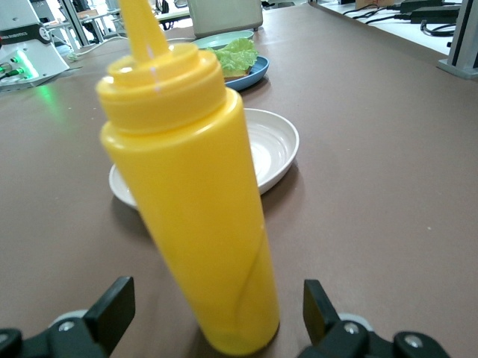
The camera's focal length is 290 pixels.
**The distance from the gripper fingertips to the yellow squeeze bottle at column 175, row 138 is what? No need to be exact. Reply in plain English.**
The distance separating the yellow squeeze bottle from the fingertips is 4 in.

